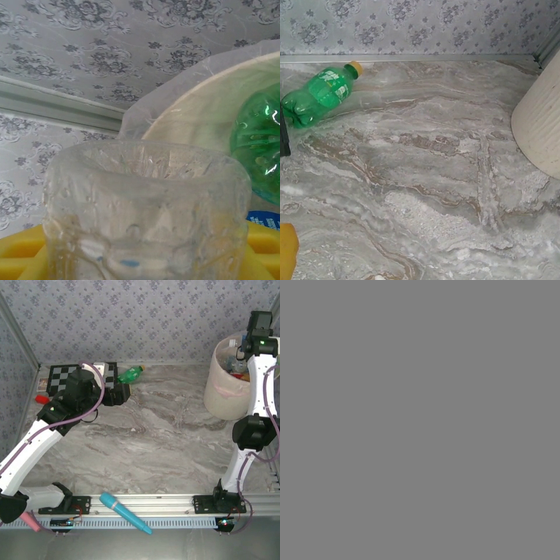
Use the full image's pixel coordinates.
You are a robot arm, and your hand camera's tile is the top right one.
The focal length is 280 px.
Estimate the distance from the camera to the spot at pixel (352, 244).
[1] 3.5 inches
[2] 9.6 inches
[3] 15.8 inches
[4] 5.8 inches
[3]
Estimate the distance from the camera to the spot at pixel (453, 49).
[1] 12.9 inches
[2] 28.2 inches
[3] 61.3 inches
[2]
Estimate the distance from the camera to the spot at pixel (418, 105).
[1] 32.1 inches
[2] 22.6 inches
[2]
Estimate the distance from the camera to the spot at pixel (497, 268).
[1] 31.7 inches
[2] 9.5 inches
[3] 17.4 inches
[3]
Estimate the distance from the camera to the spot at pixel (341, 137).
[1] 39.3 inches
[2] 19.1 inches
[2]
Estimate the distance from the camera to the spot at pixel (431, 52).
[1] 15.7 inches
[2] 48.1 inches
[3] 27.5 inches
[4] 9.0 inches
[3]
